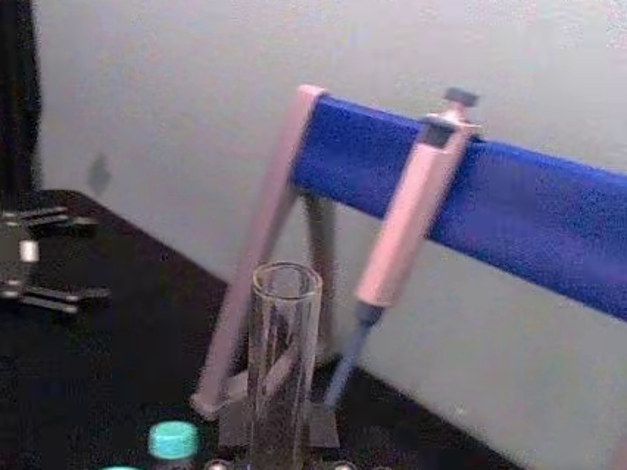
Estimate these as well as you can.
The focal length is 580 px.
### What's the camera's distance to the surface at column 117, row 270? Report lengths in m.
roughly 0.688 meters

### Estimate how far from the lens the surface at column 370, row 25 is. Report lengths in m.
roughly 0.516 meters

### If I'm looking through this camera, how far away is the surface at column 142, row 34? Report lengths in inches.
roughly 28.8 inches

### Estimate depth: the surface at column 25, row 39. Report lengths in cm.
roughly 90.6 centimeters

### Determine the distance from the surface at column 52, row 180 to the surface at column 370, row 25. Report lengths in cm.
roughly 69.7 centimeters

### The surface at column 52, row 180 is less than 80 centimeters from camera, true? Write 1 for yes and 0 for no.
0

